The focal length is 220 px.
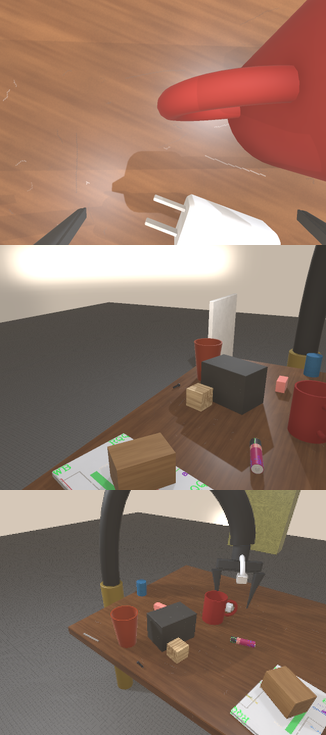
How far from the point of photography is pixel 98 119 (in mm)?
133

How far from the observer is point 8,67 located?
0.137 meters

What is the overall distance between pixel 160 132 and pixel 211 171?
0.119ft

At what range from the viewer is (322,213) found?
0.406ft

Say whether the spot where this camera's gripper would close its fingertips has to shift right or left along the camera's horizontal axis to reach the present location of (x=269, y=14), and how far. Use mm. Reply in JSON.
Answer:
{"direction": "right", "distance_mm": 50}

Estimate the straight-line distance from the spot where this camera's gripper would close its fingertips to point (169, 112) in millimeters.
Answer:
56

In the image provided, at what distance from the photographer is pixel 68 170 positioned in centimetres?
13.2

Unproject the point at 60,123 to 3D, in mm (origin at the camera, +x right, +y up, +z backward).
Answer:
(-61, -1, -134)

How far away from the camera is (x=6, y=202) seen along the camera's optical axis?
0.433 ft

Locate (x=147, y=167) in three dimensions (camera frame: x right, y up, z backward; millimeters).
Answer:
(-9, -26, -130)

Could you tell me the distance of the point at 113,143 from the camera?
0.131 meters

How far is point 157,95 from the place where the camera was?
132 millimetres

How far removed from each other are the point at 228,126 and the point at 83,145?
8.5 cm

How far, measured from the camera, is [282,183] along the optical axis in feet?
0.412

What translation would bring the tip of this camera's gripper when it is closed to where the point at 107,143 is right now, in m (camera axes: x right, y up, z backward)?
(-0.045, 0.029, -0.029)

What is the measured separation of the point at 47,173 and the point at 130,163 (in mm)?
50

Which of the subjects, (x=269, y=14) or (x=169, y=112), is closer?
(x=169, y=112)

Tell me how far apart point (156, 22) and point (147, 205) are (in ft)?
0.354

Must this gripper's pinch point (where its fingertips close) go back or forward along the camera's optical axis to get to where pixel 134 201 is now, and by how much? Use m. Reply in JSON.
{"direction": "forward", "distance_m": 0.026}

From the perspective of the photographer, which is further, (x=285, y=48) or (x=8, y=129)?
(x=8, y=129)

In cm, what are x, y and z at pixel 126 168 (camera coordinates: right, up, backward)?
(-2.1, -2.7, -13.0)

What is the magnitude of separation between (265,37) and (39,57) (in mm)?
136

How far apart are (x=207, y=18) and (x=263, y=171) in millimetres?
95

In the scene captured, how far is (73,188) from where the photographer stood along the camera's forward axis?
0.131 metres
